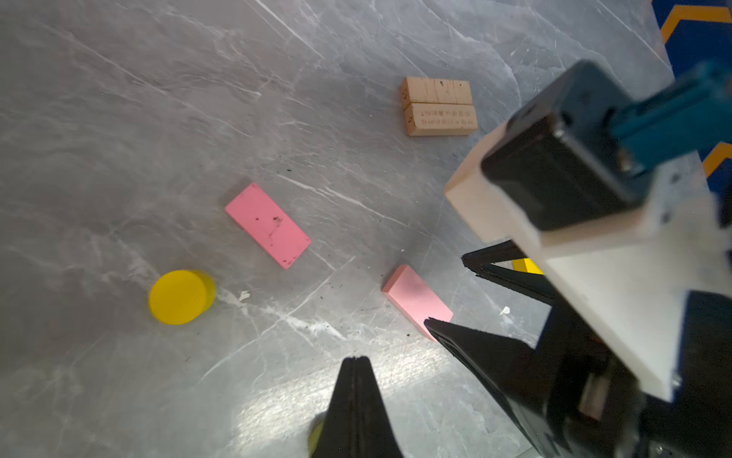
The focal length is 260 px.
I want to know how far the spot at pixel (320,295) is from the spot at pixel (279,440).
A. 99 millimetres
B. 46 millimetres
A.
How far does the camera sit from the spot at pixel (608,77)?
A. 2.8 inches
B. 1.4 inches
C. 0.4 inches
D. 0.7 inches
A.
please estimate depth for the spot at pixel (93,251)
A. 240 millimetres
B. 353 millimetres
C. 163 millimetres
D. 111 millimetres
C.
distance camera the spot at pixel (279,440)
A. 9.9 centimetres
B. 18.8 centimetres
B.
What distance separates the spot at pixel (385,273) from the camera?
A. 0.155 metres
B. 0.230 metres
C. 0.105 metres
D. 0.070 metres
B.
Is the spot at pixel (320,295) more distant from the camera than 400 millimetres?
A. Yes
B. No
B.
